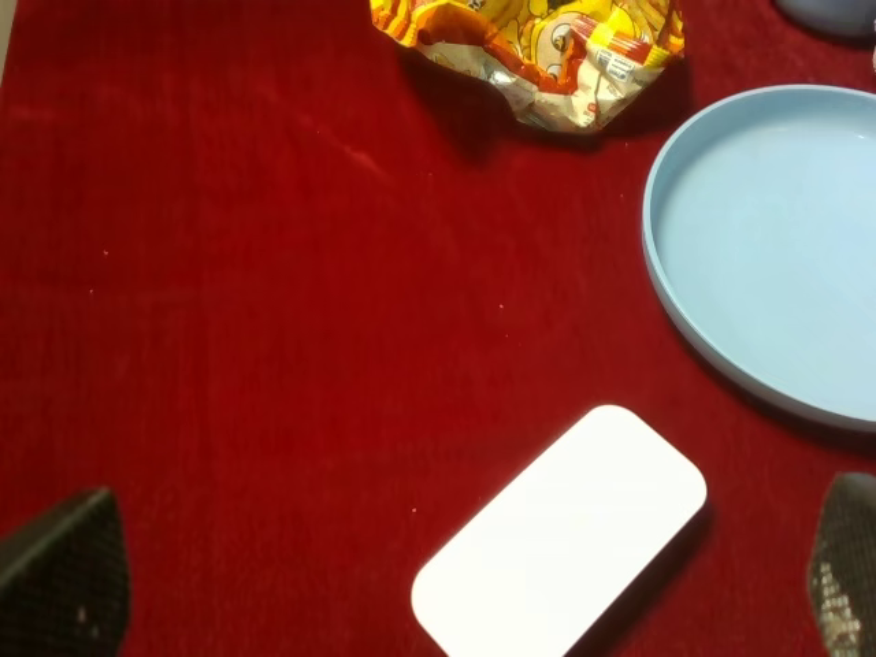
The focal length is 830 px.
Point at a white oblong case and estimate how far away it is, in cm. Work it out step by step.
Pixel: (561, 552)
Opposite edges: (502, 488), (613, 604)
Size in the image = sqrt((613 - 502)**2 + (604 - 488)**2) = 161 px
True size ~ 6.2 cm
Depth = focal length * true size / size in the image = 830 * 6.2 / 161 = 32.0 cm
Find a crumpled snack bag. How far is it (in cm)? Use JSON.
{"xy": [534, 47], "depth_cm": 47.5}
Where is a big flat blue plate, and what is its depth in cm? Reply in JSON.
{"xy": [780, 233], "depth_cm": 45.0}
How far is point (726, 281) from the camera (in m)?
0.430
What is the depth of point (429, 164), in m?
0.482
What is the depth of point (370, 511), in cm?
35.7
